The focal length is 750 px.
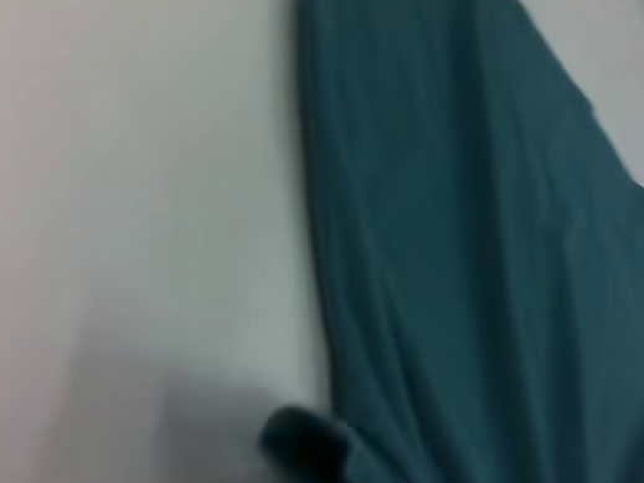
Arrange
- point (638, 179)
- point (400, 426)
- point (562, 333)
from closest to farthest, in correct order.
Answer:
1. point (400, 426)
2. point (562, 333)
3. point (638, 179)

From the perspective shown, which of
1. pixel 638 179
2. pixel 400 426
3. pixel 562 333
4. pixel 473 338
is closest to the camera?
pixel 400 426

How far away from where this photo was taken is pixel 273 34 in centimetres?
30.4

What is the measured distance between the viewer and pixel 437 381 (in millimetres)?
306

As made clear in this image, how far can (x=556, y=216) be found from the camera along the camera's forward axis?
0.52 metres

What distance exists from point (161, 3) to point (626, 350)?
16.36 inches

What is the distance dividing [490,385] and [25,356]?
0.740ft

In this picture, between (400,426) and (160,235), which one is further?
(400,426)

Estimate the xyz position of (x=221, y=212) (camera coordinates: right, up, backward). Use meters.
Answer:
(-0.033, 0.009, -0.245)

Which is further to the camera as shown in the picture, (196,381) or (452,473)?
(452,473)

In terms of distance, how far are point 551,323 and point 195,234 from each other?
0.894 feet

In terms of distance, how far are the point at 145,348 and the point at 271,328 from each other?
5.4 cm

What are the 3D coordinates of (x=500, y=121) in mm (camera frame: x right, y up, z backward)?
(111, 75, -479)

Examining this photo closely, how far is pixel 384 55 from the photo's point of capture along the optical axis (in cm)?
37.7

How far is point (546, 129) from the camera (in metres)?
0.56

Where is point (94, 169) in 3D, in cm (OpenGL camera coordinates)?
(-6.3, 2.0, -20.8)

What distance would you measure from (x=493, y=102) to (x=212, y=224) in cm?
28.7

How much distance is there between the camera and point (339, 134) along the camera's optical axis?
1.020ft

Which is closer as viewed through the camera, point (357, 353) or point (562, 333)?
point (357, 353)

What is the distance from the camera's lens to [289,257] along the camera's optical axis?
0.27 meters

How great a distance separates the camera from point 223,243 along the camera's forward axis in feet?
0.79

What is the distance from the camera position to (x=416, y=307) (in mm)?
319
